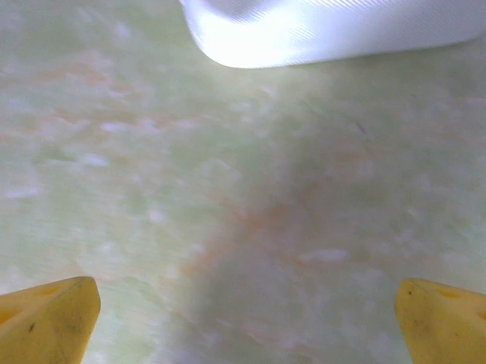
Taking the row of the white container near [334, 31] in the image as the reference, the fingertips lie below it.
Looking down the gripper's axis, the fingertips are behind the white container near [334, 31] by 12.9 cm.
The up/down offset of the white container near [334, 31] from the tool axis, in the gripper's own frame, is 6.5 cm up.
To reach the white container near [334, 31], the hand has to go right.
